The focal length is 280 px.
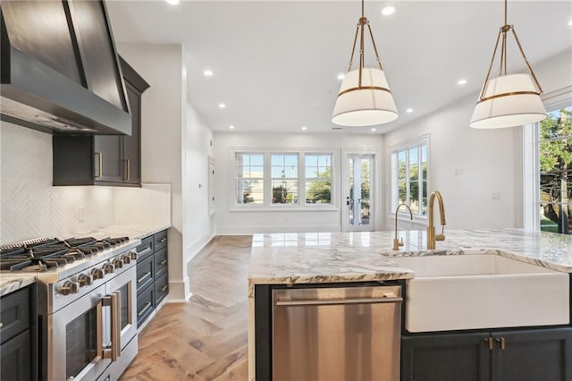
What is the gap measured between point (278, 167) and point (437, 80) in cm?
458

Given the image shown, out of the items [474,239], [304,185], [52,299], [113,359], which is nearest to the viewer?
[52,299]

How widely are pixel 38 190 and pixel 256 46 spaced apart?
2.45m

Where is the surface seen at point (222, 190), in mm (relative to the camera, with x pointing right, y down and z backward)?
(-1725, -12, -7559)

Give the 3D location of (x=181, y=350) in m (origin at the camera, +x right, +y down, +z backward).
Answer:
(-0.83, 1.28, -2.21)

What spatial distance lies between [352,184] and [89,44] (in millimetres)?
7187

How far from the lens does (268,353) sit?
1217mm

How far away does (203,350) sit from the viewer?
221cm

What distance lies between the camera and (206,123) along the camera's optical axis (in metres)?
6.48

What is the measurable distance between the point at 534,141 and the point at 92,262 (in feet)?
16.9

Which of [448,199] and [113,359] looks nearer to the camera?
[113,359]

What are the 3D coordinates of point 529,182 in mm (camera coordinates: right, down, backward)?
(3407, -106, -3861)

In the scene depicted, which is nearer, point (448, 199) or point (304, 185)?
point (448, 199)

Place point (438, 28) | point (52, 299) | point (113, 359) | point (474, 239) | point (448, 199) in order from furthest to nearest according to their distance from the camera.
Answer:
point (448, 199)
point (438, 28)
point (474, 239)
point (113, 359)
point (52, 299)

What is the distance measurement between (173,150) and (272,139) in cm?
478

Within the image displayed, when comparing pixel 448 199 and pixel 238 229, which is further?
pixel 238 229

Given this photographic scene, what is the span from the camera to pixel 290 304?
1.18 m

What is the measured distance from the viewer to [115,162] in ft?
8.32

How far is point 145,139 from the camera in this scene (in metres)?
3.11

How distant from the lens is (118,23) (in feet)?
8.82

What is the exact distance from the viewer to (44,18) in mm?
1341

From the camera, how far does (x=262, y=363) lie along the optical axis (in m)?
1.21

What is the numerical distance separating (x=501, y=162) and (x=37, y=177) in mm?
5543
